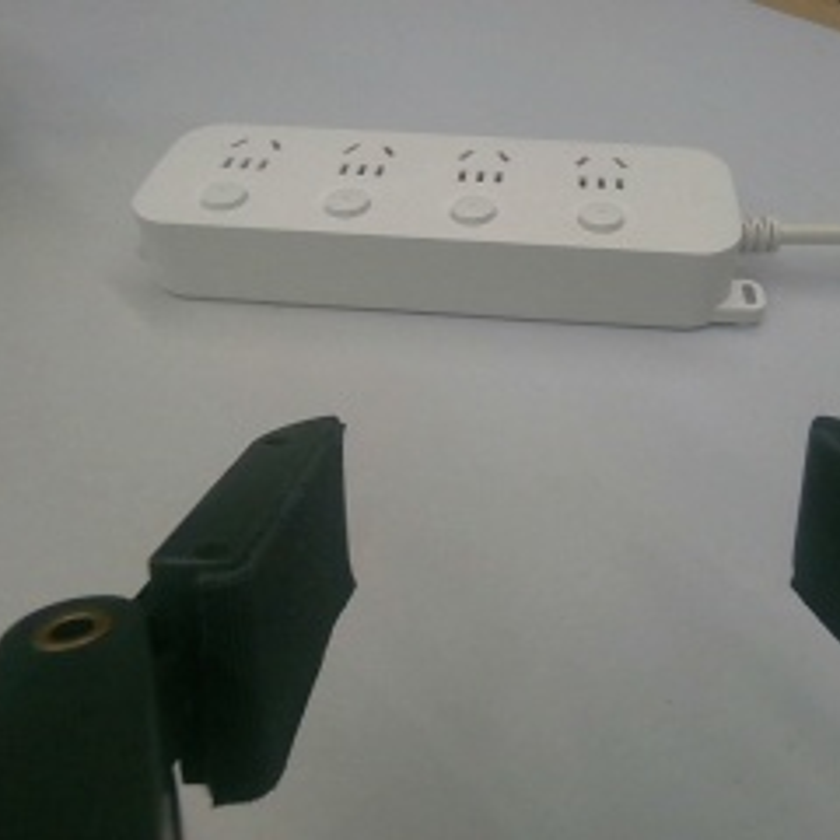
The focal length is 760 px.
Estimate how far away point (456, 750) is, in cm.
16.3
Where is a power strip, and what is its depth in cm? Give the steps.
Position in the image: (362, 218)
Edges: (134, 207), (735, 241)
Size in pixels = √((735 - 134)² + (241 - 207)²) = 602 px
True size ≈ 19.5 cm
Depth = focal length × true size / size in pixels = 760 × 19.5 / 602 = 24.6 cm
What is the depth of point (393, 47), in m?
0.416
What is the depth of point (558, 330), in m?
0.258
